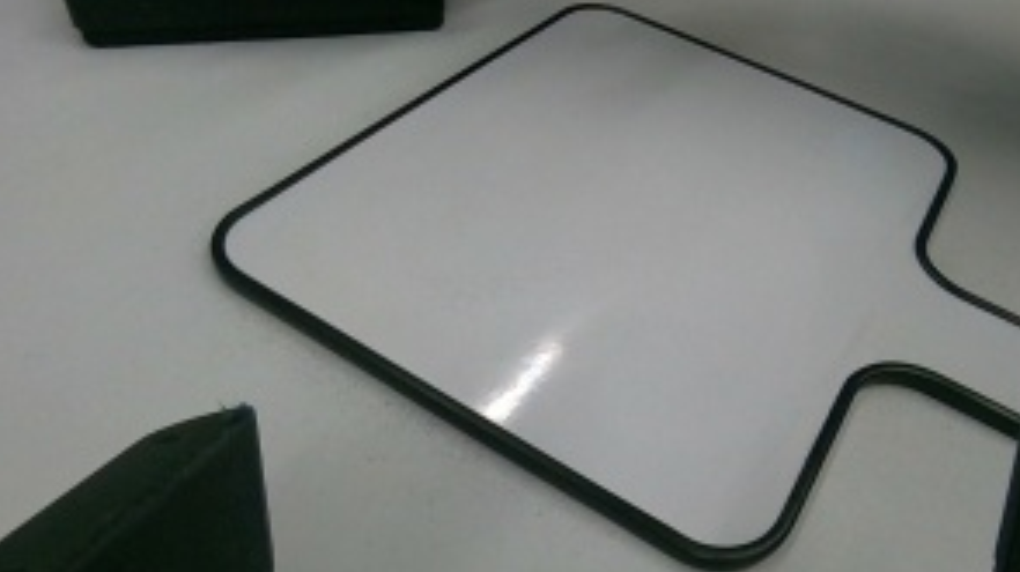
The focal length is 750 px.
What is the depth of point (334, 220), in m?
0.206
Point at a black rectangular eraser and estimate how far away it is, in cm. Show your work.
Location: (133, 5)
Edges: (67, 6), (442, 6)
Size in pixels = 442 - 67 = 375 px
Physical size: about 12.3 cm
Depth = focal length * physical size / size in pixels = 750 * 12.3 / 375 = 24.6 cm
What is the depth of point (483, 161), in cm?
23.0
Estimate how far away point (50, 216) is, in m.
0.199
